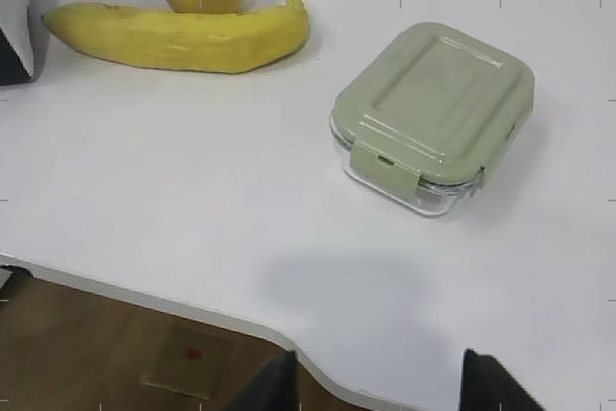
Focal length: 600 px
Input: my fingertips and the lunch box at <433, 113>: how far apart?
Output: Roughly 29 cm.
